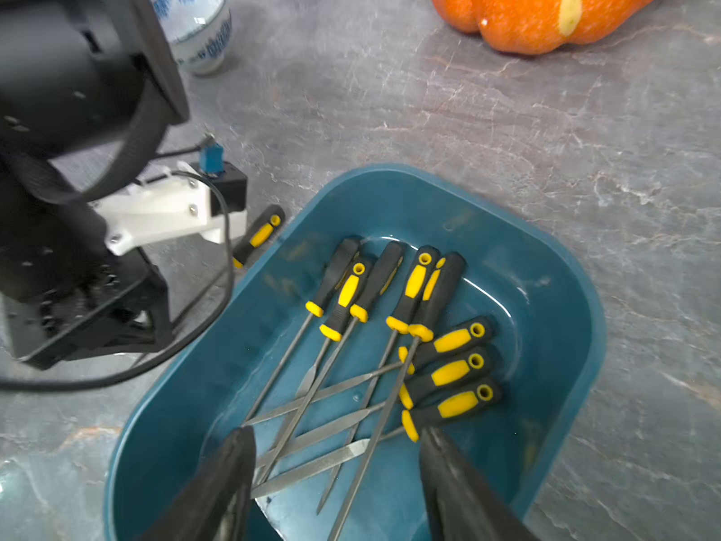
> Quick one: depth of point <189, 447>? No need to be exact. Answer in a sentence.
Measured from the camera, point <189, 447> is 187 mm away.
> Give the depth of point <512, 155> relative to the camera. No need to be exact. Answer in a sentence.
Relative to the camera, point <512, 155> sits at a depth of 262 mm.
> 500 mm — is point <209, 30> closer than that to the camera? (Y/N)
Y
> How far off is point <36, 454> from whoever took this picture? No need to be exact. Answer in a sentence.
The camera is separated from point <36, 454> by 219 mm.
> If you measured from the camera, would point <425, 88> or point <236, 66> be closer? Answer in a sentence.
Of the two, point <425, 88> and point <236, 66>, the one nearest the camera is point <425, 88>.
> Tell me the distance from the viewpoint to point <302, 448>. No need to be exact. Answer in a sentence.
The camera is separated from point <302, 448> by 193 mm.
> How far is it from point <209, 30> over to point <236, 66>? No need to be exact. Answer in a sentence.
The direct distance between point <209, 30> and point <236, 66> works out to 50 mm.
